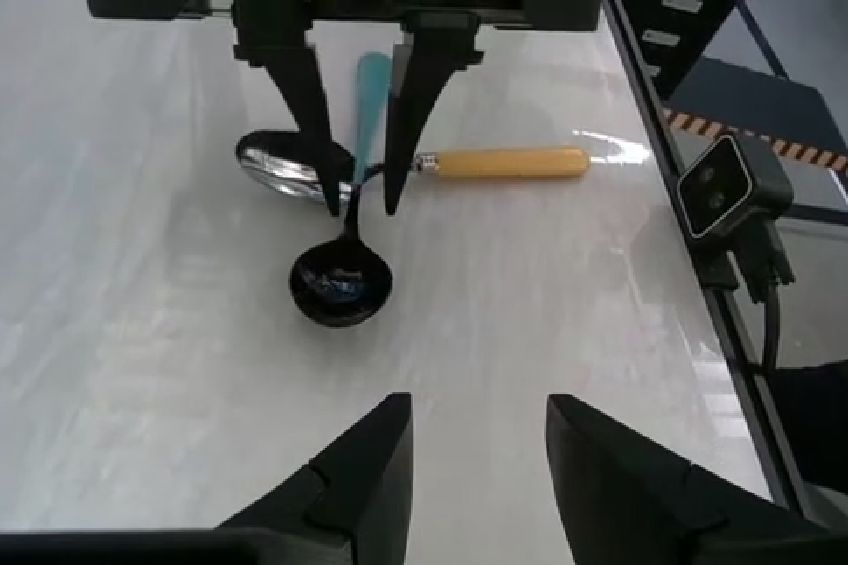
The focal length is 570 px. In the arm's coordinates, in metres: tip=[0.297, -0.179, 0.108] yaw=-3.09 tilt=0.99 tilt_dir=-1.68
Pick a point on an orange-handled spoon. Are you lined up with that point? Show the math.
Orange-handled spoon: at (502, 161)
Going straight down, the gripper lands at: (384, 554)
Gap right in the picture ~ 0.050 m
Gap up in the picture ~ 0.194 m
Picture right, in the arm's axes = (cos(yaw), sin(yaw)) = (cos(-3.09), sin(-3.09)) = (-0.999, -0.052)
Picture up, in the arm's axes = (-sin(yaw), cos(yaw)) = (0.052, -0.999)
Move = gap right * picture right + gap up * picture up = 0.050 * (-0.999, -0.052) + 0.194 * (0.052, -0.999) = (-0.040, -0.196) m
Goal = tip + move = (0.297, -0.179) + (-0.040, -0.196) = (0.257, -0.375) m
Distance to move = sqrt((-0.040)**2 + (-0.196)**2) = 0.200 m
Lined up (within 0.02 m)? 0.200 >= 0.02, so no
